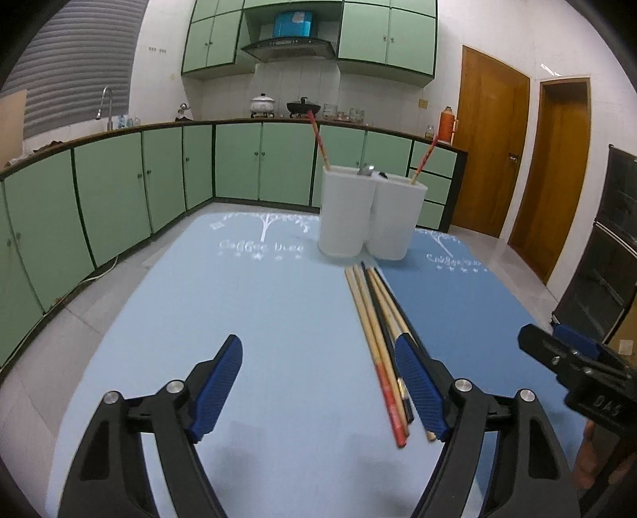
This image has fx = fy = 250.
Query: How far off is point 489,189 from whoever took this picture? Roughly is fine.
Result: 81 inches or so.
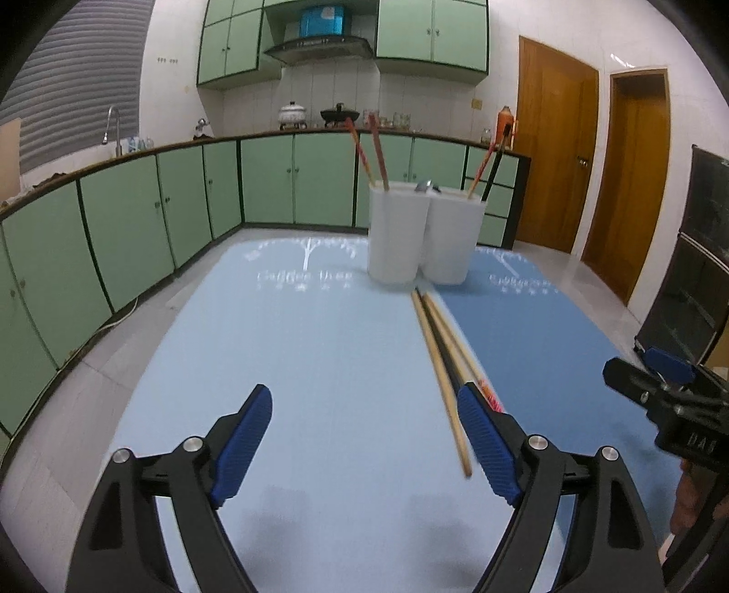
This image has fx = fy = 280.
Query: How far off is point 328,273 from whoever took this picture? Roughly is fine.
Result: 15 inches or so.
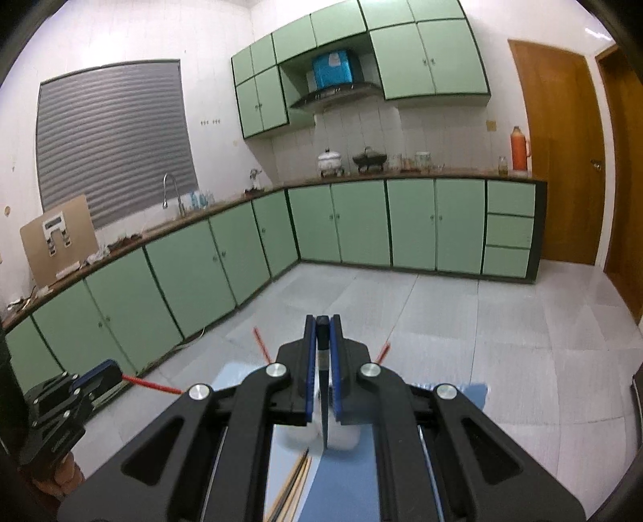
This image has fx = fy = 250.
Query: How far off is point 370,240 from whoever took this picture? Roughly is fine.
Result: 78 inches or so.
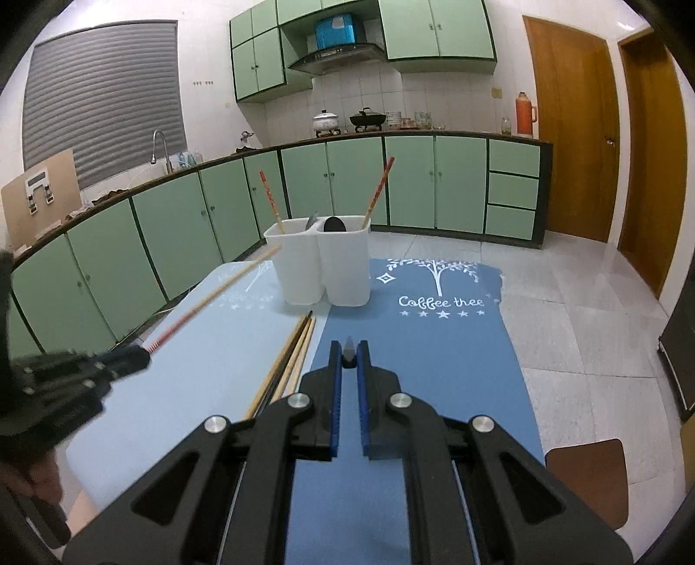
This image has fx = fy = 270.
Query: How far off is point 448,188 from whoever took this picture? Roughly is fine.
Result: 67 inches or so.
